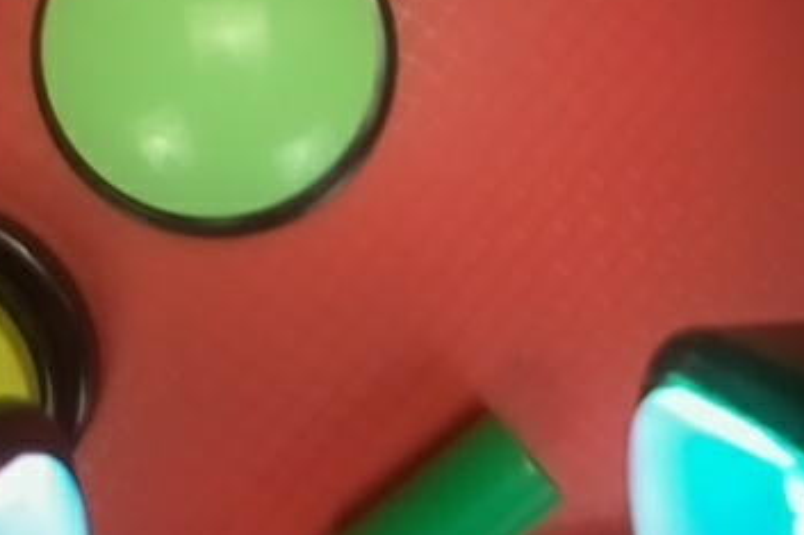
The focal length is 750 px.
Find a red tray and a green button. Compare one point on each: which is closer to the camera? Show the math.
Red tray: at (634, 149), depth ≈ 20.8 cm
Green button: at (217, 39), depth ≈ 15.6 cm
Compare the depths: 15.6 < 20.8
Answer: green button
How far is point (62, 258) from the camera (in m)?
0.189
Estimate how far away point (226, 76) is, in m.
0.157
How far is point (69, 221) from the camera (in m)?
0.188
